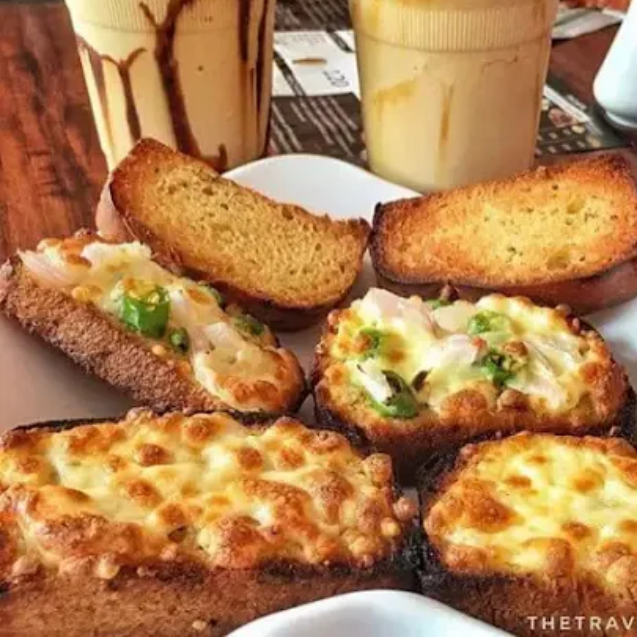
Comparing how far the bread slice with char marks at pixel (521, 236) and the toasted bread slice at pixel (466, 376) are from the camera, the farther is the bread slice with char marks.
A string stretched from the bread slice with char marks at pixel (521, 236) to the toasted bread slice at pixel (466, 376) would measure 105 millimeters.
Along its longest axis, the toasted bread slice at pixel (466, 376) measures 93 millimeters.
